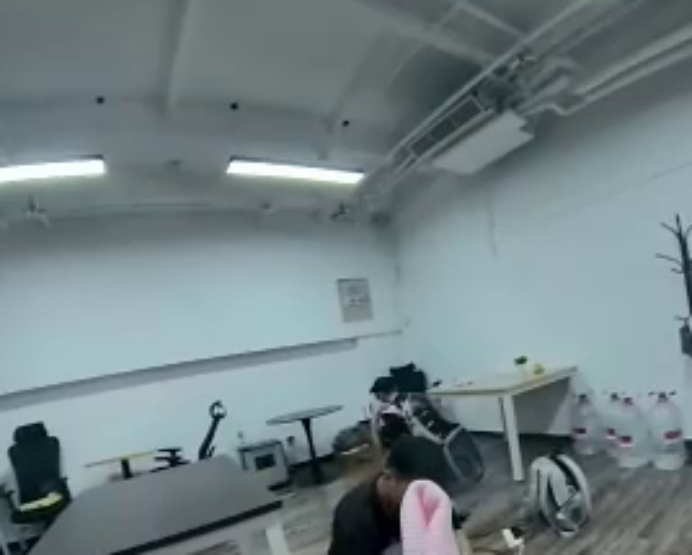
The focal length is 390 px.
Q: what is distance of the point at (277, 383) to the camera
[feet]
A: The z-distance from the camera to the point at (277, 383) is 14.4 feet.
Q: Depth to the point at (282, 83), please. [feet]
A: The point at (282, 83) appears at a camera distance of 10.7 feet.
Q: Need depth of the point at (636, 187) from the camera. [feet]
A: The point at (636, 187) sits 8.1 feet from the camera.
